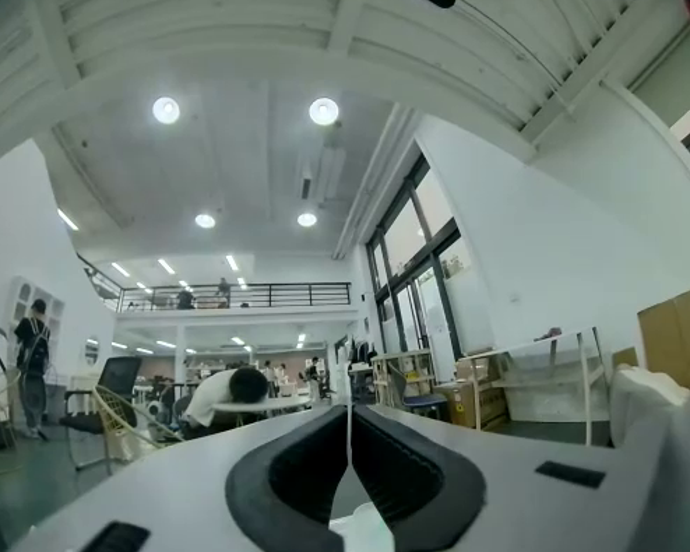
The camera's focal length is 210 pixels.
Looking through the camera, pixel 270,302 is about 5.67 m away.
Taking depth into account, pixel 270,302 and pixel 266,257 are 1.65 m apart.
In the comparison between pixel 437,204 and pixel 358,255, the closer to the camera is pixel 437,204.
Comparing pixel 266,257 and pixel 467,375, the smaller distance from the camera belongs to pixel 467,375.
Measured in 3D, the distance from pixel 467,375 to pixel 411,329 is 2.46 m.
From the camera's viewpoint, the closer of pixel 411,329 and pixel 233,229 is pixel 411,329.
